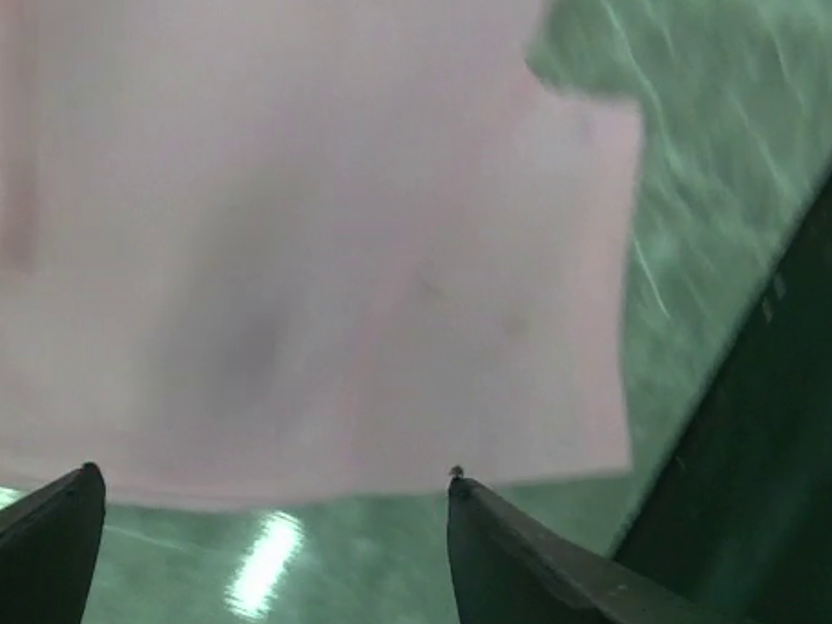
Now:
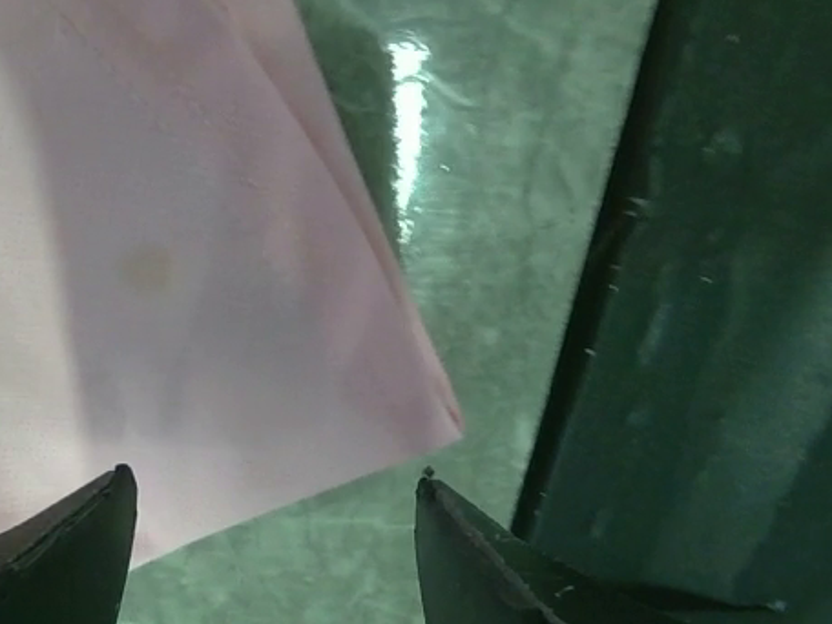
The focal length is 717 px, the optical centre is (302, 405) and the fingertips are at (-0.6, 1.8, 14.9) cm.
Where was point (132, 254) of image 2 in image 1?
[511, 316]
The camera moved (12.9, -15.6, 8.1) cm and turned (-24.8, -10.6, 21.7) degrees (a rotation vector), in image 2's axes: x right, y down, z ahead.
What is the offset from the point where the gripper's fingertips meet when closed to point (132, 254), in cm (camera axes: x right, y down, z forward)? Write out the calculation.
In image 1: (511, 316)
Lens distortion: small
With the camera's turn undone = (511, 316) rotated by (24.8, 10.6, -21.7) degrees = (591, -187)
Parallax in x = 591 - 132 = 459 px
Pixels from centre = 591 - 302 = 289 px
Depth = (focal length * move right - pixels from centre * move ahead) / parallax = (717 * 12.9 - 289 * 8.1) / 459 = (9249.3 - 2340.9) / 459 = 6908.4 / 459 = 15.1 cm
Right of the camera = (x - centre x) * depth / focal length = (132 - 302) * 15.1 / 717 = -3.6 cm
Down from the camera = (y - centre y) * depth / focal length = (254 - 405) * 15.1 / 717 = -3.2 cm
From the fingertips = (right, down, depth) - fingertips = (-3.6, -3.2, 15.1) - (-0.6, 1.8, 14.9) = (-3.0, -5.0, 0.2) cm
Between the fingers? no
